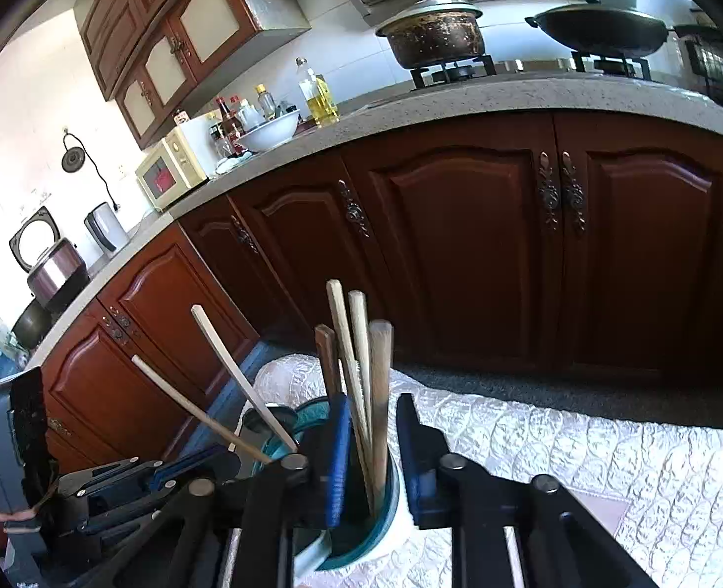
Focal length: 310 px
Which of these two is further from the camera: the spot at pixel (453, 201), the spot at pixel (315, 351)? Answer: The spot at pixel (315, 351)
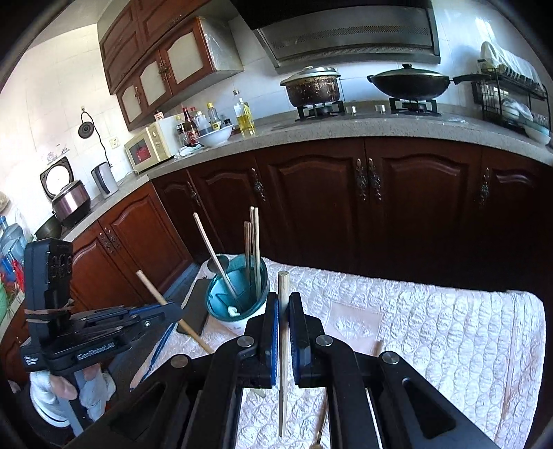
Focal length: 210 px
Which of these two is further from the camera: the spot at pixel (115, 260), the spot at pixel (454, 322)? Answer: The spot at pixel (115, 260)
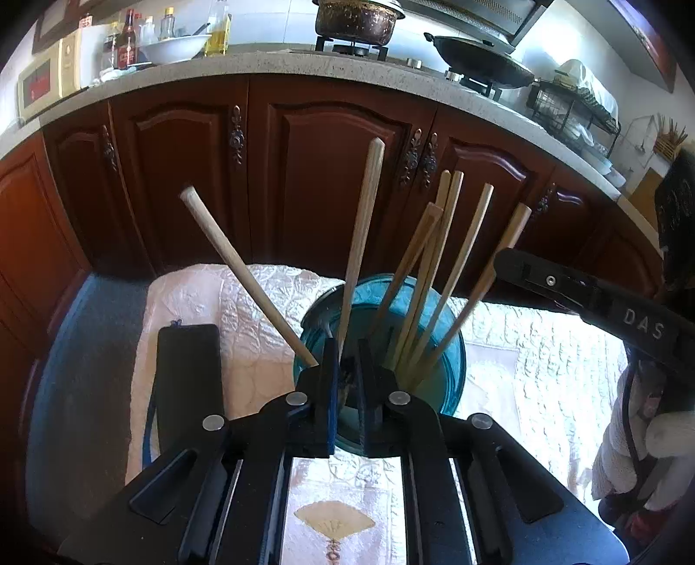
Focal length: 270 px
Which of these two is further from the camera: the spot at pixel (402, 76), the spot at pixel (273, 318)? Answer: The spot at pixel (402, 76)
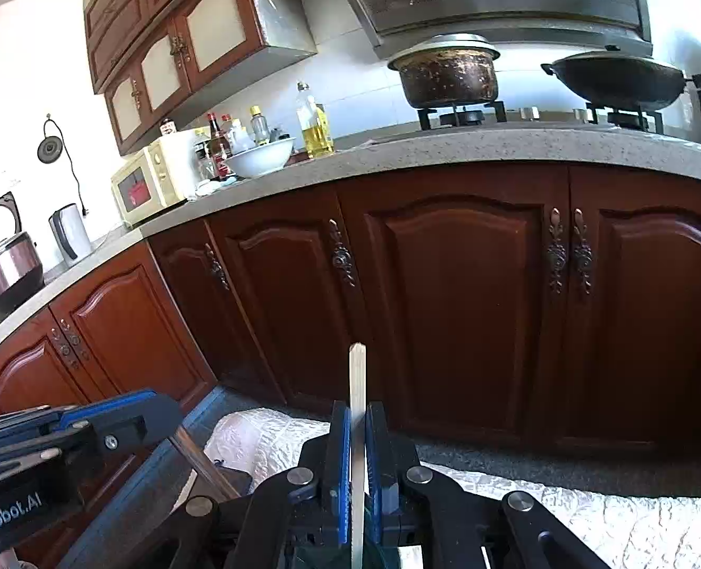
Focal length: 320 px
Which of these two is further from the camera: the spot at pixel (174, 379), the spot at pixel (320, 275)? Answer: The spot at pixel (174, 379)
